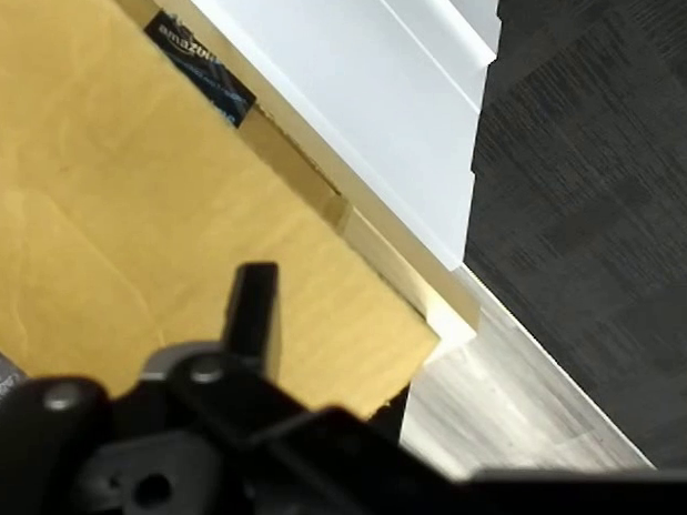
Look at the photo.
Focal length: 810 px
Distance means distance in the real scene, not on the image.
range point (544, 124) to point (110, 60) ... 130 centimeters
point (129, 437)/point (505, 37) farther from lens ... point (505, 37)
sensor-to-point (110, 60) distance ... 22 centimeters
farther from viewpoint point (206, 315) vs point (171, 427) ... point (206, 315)
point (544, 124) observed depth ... 144 centimeters
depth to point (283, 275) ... 24 centimeters
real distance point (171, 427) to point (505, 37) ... 135 centimeters
